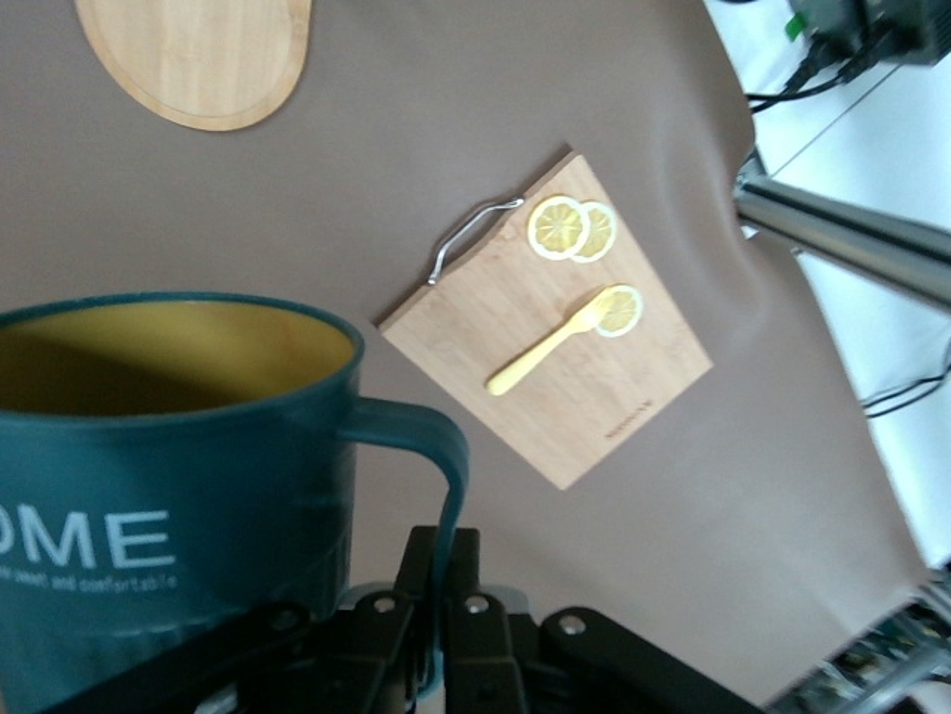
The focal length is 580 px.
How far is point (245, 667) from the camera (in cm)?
9.9
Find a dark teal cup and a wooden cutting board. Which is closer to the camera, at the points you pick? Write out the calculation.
Dark teal cup: at (183, 427), depth: about 8.7 cm
Wooden cutting board: at (500, 298), depth: about 54.7 cm
Depths: 8.7 < 54.7
Answer: dark teal cup
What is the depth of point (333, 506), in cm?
11.7
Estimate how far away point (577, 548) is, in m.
0.813
